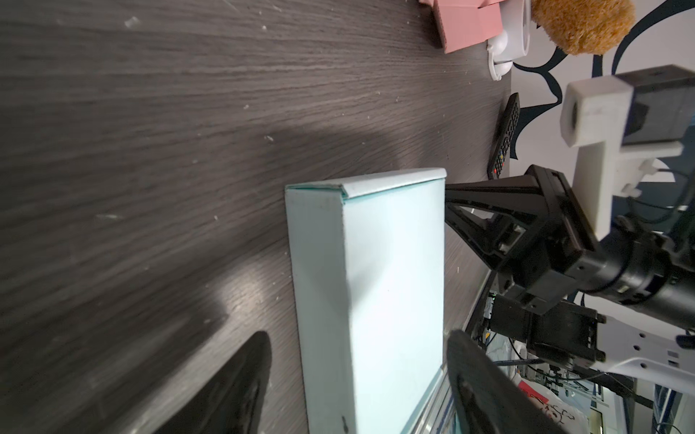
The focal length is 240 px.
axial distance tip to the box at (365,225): 30 millimeters
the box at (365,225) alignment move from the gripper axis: right: 5 millimeters / up: 34 millimeters
